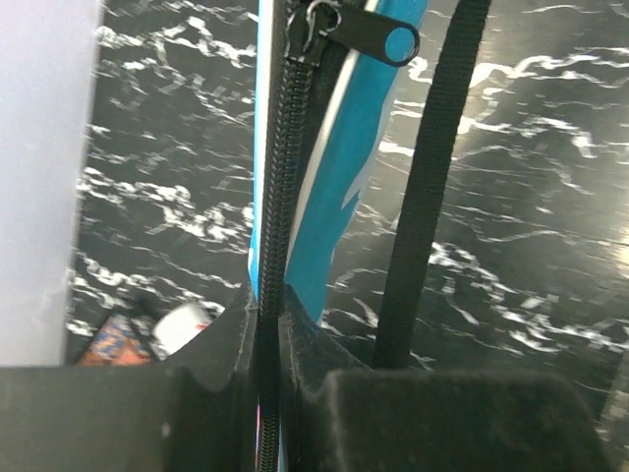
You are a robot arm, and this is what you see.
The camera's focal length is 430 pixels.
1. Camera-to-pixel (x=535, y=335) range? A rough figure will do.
~0.40 meters.
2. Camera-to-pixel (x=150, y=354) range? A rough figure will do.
~0.54 meters.
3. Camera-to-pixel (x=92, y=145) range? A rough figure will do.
~0.62 meters.
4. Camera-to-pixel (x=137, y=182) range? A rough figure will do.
~0.59 meters.
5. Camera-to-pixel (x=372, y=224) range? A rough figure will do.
~0.45 meters.
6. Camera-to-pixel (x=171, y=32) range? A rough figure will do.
~0.55 meters.
